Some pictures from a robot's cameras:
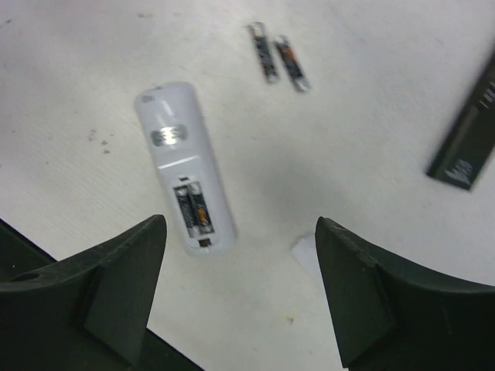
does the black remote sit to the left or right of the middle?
right

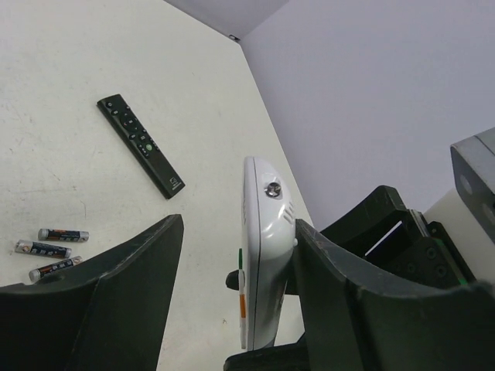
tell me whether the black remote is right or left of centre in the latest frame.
left

